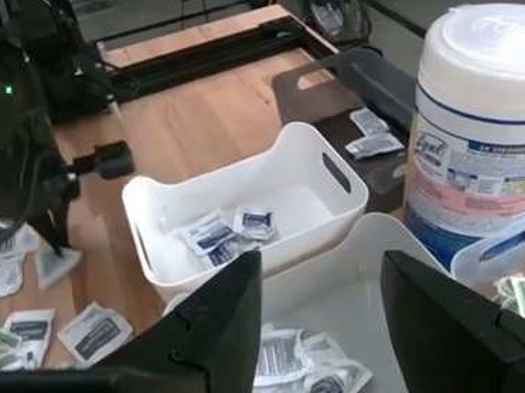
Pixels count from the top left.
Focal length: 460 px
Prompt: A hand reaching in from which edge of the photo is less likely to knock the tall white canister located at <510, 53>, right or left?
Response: left

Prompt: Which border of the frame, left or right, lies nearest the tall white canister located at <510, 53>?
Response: right

